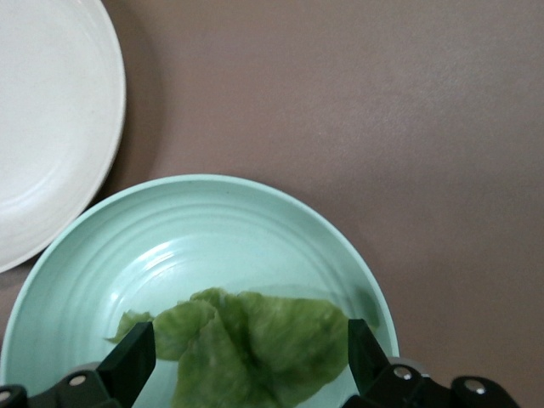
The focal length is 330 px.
Input: Is the mint green plate near (x=195, y=246) located on the left relative to the gripper in this image? True or false?
Output: True
Input: How far are the fingers' ends from the lettuce near (x=254, y=339)?
Output: 0.7 centimeters
Input: Work out whether, in its camera frame, the gripper shifts up or down to point straight at the beige plate near (x=50, y=127).
Output: Up
Input: How far ahead of your fingertips is the beige plate near (x=50, y=127), counting only the way the gripper faces?
Output: 3.7 centimeters
